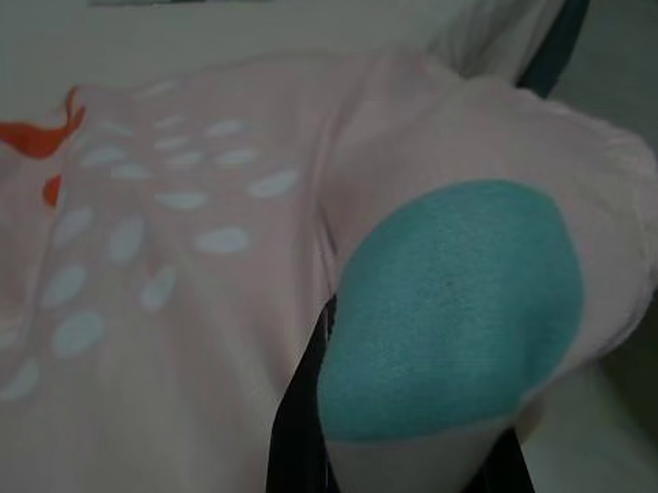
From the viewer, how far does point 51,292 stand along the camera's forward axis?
13.6 centimetres

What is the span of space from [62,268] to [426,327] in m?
0.113

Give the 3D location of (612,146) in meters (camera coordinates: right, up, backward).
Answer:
(0.057, 0.020, -0.111)

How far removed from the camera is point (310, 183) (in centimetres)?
14.3

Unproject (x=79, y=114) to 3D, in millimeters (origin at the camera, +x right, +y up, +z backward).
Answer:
(-90, 48, -198)

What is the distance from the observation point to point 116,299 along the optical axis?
0.127m

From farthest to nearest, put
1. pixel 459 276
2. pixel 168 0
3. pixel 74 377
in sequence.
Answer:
pixel 168 0 → pixel 74 377 → pixel 459 276

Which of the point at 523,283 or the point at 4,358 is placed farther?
the point at 4,358

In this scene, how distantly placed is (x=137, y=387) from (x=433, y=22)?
56.1cm

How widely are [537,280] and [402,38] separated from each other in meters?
0.554

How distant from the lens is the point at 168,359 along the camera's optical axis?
111 millimetres

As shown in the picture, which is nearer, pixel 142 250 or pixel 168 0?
pixel 142 250

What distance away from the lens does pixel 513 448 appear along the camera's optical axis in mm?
70

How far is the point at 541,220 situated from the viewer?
68mm

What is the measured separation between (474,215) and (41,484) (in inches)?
3.57

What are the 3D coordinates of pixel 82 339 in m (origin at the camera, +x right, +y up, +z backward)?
(-0.054, -0.020, -0.121)

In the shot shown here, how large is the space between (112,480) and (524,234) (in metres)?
0.081

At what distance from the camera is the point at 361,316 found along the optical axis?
0.212ft

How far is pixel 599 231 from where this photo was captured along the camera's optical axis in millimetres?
79

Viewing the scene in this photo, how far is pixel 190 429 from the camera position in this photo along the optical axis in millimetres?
101

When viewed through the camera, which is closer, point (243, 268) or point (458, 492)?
point (458, 492)

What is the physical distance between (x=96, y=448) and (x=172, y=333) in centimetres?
2.5

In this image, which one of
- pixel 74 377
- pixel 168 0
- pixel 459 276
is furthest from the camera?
pixel 168 0
